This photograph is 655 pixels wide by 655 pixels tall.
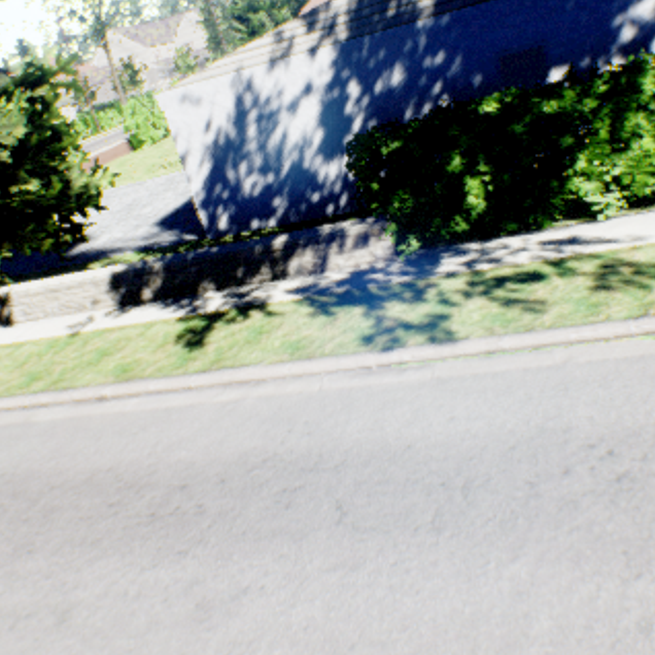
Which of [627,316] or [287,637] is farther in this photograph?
[627,316]

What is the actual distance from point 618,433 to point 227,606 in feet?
11.4

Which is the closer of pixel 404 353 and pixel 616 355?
pixel 616 355

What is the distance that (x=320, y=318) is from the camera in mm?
9397

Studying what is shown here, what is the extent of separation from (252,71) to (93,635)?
10679 mm

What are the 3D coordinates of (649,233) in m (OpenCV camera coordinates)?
(4.38, -1.32, 8.86)

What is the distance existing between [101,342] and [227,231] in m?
5.00

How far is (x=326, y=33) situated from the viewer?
40.4 ft

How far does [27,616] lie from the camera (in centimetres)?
603

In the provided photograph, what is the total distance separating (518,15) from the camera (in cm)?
1138

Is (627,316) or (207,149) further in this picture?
(207,149)

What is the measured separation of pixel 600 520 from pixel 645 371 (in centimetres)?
198

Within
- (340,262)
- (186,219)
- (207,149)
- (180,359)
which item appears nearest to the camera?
(180,359)

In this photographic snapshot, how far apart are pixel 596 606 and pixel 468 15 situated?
34.0ft

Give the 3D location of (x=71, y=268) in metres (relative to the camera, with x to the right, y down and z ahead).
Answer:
(-6.35, -1.55, 16.33)

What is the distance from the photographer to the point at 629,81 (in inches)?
365

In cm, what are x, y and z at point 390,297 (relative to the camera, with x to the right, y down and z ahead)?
(88, -48, 936)

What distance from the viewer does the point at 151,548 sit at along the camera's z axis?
6.33 metres

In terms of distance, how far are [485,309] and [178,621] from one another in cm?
479

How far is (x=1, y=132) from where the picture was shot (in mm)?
12555

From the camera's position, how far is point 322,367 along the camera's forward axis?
8.23 m

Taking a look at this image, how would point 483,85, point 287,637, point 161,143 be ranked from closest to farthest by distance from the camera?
point 287,637, point 483,85, point 161,143

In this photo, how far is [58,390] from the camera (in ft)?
31.9
